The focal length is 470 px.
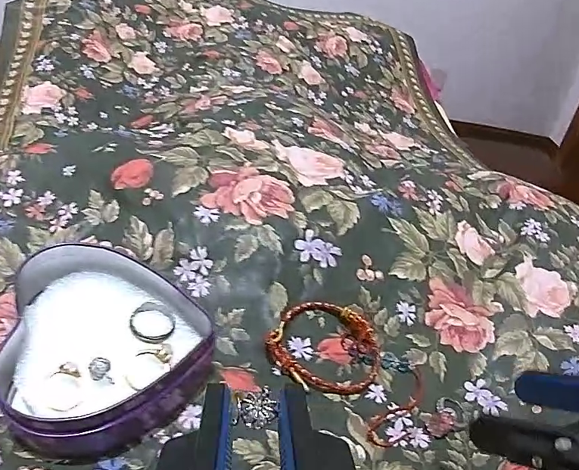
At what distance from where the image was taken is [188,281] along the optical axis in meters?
0.253

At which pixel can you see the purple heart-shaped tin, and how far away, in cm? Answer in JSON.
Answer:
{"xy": [104, 424], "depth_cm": 15.5}

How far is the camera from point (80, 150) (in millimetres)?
305

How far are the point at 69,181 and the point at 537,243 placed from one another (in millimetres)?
333

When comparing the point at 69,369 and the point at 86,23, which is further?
the point at 86,23

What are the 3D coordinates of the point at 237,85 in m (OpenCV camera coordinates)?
(-0.066, -0.198, 0.587)

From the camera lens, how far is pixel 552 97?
198.9cm

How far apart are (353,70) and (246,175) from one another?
532 mm

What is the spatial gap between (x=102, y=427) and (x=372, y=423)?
0.416 ft

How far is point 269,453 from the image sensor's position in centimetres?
18.6

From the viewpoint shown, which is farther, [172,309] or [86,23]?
[86,23]

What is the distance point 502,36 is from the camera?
5.592 ft

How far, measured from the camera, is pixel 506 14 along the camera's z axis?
163.4 centimetres

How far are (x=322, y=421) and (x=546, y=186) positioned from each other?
204.1 cm

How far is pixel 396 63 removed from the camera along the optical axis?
0.818m

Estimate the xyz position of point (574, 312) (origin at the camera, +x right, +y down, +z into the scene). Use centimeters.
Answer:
(18.9, 4.6, 26.2)

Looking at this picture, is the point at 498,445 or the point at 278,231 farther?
the point at 278,231

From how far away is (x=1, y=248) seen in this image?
23.5 centimetres
